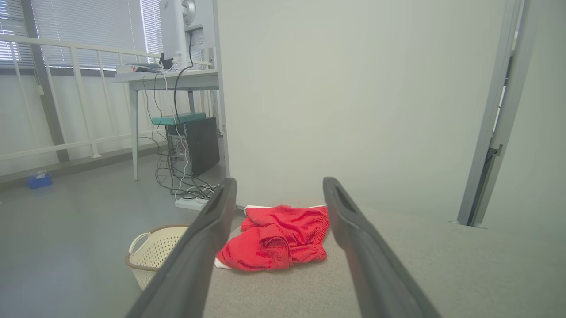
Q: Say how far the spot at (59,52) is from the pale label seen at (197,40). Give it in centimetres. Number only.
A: 156.3
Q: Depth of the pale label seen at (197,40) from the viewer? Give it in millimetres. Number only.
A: 1177
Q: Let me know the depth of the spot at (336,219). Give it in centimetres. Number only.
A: 8.4
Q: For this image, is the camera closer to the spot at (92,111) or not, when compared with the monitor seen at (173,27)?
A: no
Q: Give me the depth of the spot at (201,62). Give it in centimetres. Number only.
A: 121.7
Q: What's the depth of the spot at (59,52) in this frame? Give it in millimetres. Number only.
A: 1742
